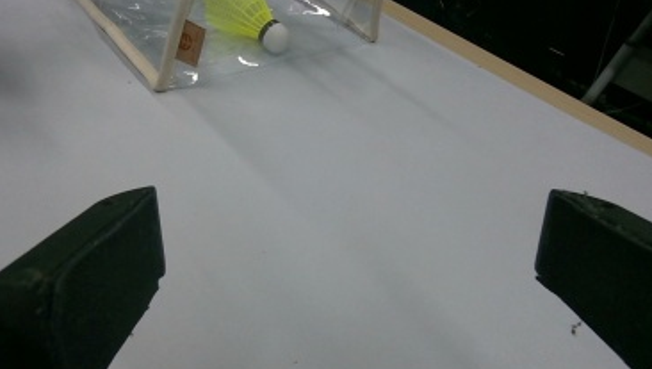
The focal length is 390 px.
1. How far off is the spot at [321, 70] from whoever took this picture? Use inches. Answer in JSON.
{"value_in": 14.5}
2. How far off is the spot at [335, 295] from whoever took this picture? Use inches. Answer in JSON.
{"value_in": 8.1}
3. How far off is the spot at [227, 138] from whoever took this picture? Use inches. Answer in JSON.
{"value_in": 11.0}
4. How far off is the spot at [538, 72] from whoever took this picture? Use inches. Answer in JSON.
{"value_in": 66.2}
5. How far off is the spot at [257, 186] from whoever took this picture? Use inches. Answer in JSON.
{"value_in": 9.9}
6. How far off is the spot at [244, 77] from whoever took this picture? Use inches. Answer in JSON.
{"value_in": 13.3}
